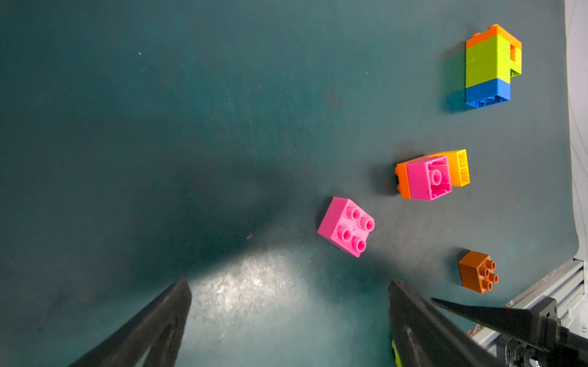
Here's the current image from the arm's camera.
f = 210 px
depth from camera for the green mat located at x=127, y=127
Answer in centimetres. Tell me briefly.
=> Somewhere near 11.0 cm.
depth from camera for the magenta brick located at x=346, y=226
Answer in centimetres. Tell me briefly.
=> Somewhere near 15.1 cm.
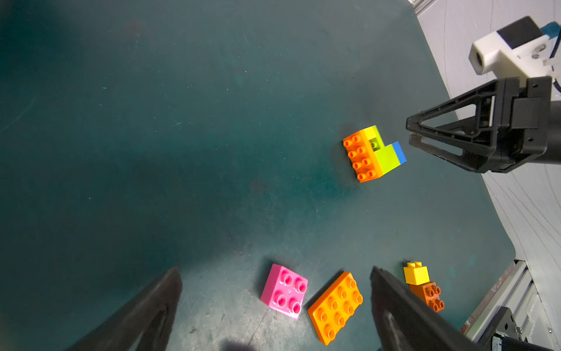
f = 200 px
depth from camera for the loose magenta brick located at x=285, y=291
Answer in centimetres. Tell me briefly.
=> Somewhere near 17.0 cm.
depth from camera for the surface at x=186, y=218
Answer in centimetres. Tell me briefly.
=> Somewhere near 16.5 cm.
